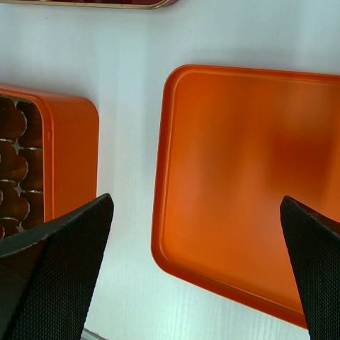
Exercise: find the lateral displacement from the fingertips to the flat orange lid at (292,184). In inches, please.
right 2.8
From the camera, how far is the flat orange lid at (292,184) (inches)? Leave out the unit.
8.1
